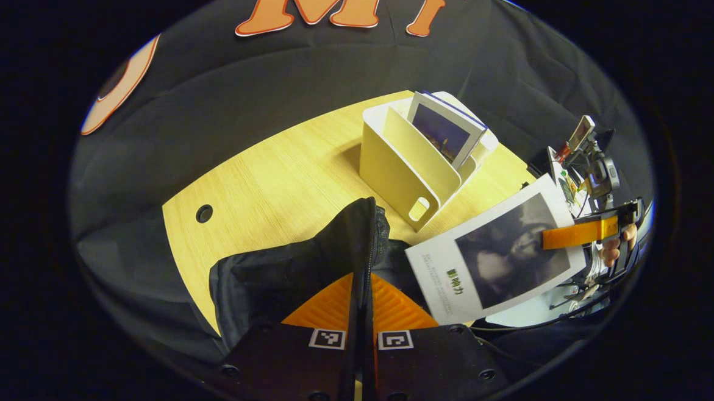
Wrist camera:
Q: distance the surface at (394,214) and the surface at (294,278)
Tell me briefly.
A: I get 26.9 cm.
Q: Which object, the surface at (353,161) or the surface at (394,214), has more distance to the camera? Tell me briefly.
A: I think the surface at (353,161).
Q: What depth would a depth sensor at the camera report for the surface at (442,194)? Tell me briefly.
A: Its depth is about 41.3 cm.
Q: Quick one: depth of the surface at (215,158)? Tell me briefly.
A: Around 46.5 cm.
